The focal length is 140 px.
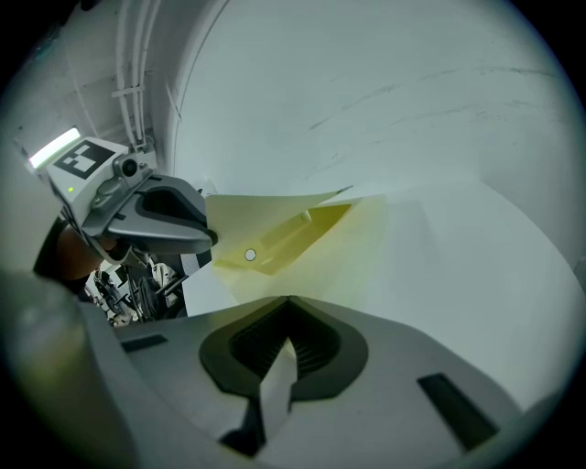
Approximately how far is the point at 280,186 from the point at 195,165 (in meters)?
1.300

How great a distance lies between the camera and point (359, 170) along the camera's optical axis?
16.90 inches

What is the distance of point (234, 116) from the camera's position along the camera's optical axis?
62.1 cm

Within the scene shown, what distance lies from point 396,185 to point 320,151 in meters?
0.297

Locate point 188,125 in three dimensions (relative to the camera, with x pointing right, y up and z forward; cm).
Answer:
(-105.2, 106.5, 97.9)

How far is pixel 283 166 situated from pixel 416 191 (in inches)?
21.30

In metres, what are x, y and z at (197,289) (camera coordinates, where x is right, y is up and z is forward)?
(-0.279, -0.167, 0.339)

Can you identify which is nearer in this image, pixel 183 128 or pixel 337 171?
pixel 337 171

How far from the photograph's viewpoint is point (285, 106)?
0.446 metres

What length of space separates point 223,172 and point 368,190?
1032mm

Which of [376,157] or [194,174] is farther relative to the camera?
[194,174]

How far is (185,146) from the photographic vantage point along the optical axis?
1.234 meters

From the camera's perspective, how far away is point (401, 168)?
1.113ft

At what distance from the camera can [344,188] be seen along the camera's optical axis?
496 millimetres

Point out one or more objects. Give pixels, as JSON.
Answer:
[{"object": "round snap", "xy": [250, 256]}]

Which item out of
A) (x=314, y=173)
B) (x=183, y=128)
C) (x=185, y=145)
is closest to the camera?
(x=314, y=173)

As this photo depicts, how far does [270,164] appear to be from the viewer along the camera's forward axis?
66.0 cm

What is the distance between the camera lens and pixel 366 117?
322 mm
